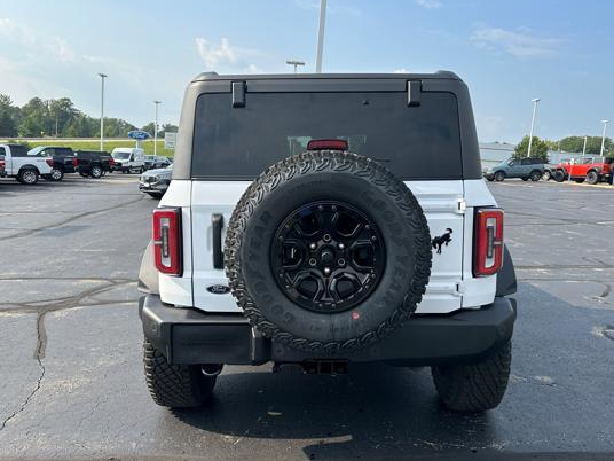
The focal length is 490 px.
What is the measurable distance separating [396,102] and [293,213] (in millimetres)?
1033

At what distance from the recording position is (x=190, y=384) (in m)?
3.20

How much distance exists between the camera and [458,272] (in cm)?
274

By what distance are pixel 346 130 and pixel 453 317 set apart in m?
1.24

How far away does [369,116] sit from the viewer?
2.92m

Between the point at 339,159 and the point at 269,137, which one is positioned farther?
the point at 269,137

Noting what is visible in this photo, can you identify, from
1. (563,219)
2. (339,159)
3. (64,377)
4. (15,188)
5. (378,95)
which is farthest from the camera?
(15,188)

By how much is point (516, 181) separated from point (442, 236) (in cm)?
4132

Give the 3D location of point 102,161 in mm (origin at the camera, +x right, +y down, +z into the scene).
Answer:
(-13984, -4747, 33861)

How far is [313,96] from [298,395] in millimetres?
2129

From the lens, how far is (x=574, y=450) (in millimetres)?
2991

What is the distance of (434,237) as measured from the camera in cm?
269

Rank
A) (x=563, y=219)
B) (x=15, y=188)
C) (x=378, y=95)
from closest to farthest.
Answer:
(x=378, y=95) → (x=563, y=219) → (x=15, y=188)

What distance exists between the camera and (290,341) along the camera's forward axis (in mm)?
2420

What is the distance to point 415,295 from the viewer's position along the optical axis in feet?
7.92

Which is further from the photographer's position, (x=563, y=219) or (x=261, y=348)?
(x=563, y=219)

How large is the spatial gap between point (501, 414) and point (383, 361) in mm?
1323

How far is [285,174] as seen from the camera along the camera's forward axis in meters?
2.39

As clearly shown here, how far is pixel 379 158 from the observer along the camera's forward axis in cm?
288

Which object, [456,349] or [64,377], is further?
[64,377]

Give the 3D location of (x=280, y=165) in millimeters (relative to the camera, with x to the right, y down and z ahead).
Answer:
(-134, -324, 2465)

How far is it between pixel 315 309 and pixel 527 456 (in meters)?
1.65

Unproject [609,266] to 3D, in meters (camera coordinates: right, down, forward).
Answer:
(5.16, 0.61, 8.35)
